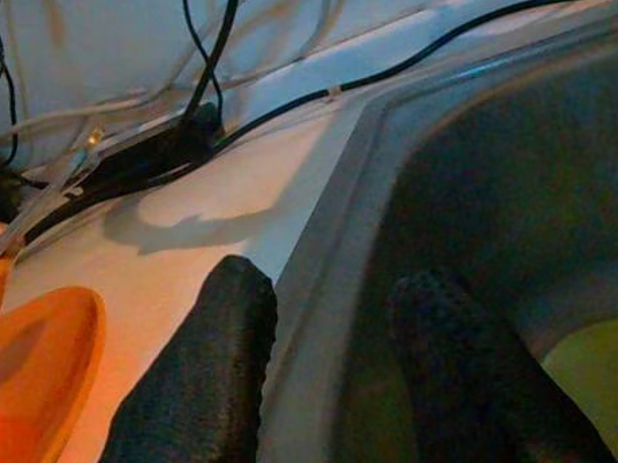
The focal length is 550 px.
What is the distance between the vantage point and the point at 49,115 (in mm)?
542

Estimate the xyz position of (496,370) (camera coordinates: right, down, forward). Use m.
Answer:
(0.024, 0.018, 0.069)

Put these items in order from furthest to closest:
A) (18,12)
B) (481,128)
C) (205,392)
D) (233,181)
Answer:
(18,12) → (233,181) → (481,128) → (205,392)

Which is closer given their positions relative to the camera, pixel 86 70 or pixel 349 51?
pixel 349 51

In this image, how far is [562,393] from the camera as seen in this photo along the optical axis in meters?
0.066

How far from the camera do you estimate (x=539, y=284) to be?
0.316 metres

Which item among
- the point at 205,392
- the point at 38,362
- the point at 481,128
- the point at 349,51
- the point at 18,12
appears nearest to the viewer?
the point at 205,392

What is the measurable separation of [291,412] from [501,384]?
7.7cm

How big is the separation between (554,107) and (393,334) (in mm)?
254

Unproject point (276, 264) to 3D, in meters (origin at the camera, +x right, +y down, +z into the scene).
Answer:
(-0.014, 0.014, 0.228)

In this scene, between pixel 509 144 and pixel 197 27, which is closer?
pixel 509 144

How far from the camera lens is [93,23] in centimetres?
48.0

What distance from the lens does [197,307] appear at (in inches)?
3.40

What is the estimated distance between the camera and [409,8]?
0.410 m

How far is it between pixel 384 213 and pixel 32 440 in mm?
170

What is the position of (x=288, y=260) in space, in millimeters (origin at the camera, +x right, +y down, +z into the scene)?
(-8, 12, 223)

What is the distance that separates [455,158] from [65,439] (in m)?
0.233

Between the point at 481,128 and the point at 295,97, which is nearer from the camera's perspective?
the point at 481,128

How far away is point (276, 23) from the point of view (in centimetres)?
44.2

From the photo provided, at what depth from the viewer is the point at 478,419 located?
0.067m

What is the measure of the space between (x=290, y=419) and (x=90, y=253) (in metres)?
0.279

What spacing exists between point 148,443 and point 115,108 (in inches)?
19.89

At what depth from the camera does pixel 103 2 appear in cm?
46.6
